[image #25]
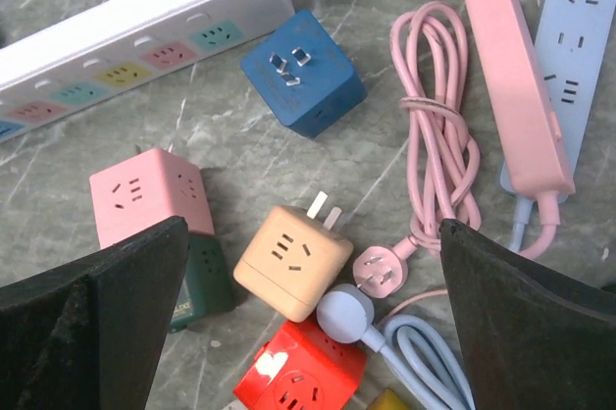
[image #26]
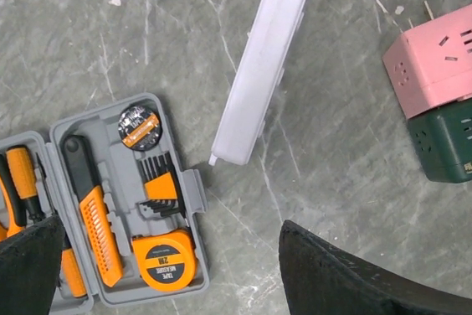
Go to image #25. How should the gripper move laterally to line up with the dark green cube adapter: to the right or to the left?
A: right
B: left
B
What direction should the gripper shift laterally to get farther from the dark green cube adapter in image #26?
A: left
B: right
A
